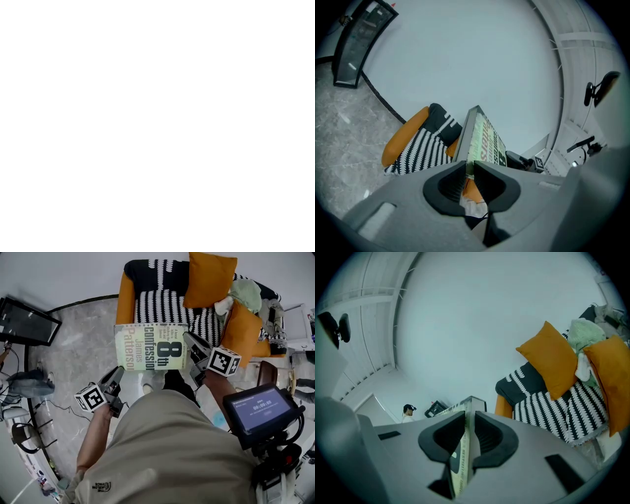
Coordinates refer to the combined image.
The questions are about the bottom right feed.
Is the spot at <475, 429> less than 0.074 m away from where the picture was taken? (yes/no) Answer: No
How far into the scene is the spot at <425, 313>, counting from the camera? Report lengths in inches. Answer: I'd estimate 29 in.
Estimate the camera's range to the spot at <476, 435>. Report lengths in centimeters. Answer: Around 10 cm.
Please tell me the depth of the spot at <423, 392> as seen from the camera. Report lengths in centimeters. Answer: 189 cm.
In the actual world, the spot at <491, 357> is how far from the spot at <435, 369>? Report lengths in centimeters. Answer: 93 cm
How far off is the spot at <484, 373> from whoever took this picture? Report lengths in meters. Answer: Its depth is about 0.89 m.
